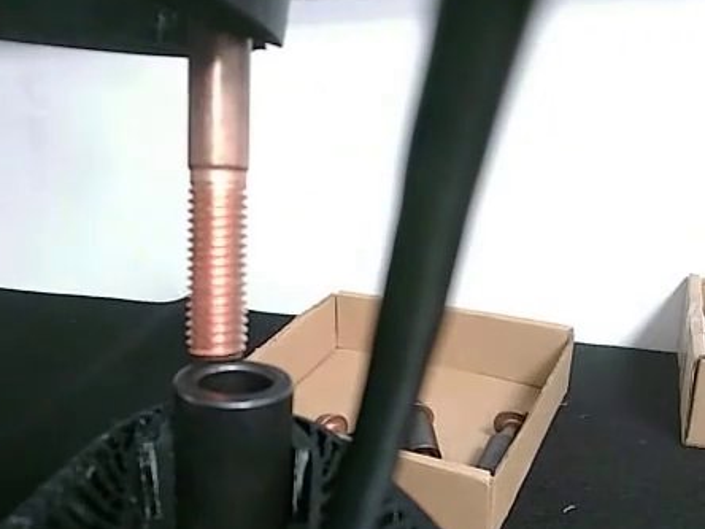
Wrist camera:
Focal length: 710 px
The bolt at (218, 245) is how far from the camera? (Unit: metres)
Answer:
The estimated depth of the bolt at (218, 245) from the camera is 0.114 m.
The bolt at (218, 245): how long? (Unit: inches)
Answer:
Along its longest axis, the bolt at (218, 245) measures 2.0 in.
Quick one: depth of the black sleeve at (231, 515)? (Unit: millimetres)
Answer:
The distance from the camera to the black sleeve at (231, 515) is 114 mm.
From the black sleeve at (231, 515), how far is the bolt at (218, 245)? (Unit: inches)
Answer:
distance from the black sleeve at (231, 515) to the bolt at (218, 245) is roughly 1.7 in
